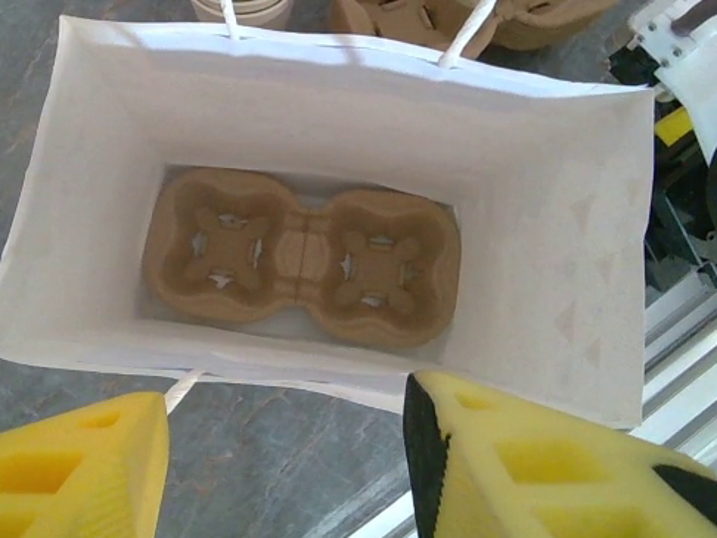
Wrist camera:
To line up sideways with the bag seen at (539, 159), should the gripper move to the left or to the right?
right
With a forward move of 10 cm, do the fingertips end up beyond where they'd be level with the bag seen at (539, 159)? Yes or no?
No.
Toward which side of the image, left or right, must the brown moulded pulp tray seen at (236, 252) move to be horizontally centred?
right
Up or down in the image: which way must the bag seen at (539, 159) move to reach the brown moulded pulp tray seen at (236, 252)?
down
